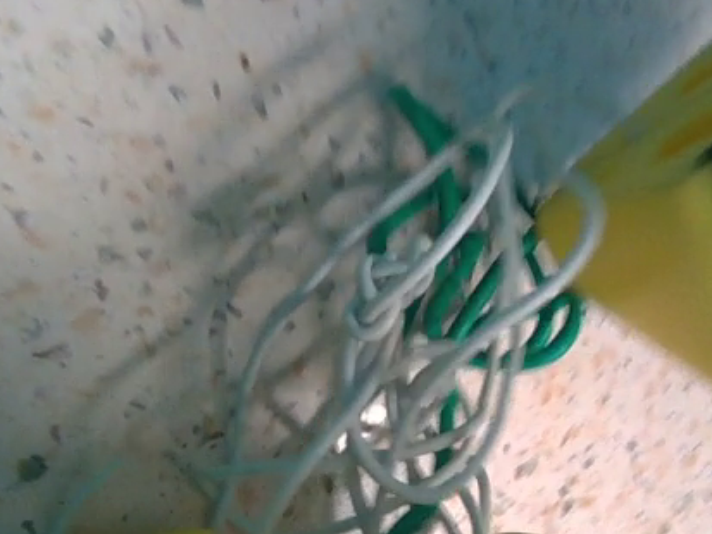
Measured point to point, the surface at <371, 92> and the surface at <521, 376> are 6.0 centimetres apart.
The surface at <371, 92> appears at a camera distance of 11.6 centimetres.
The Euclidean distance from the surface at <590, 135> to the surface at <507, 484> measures 7.4 centimetres.
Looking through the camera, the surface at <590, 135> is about 14.3 centimetres away.
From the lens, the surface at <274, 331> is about 10.4 centimetres away.
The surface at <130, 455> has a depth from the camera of 9.2 centimetres.
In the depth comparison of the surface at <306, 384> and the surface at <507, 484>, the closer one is the surface at <306, 384>.
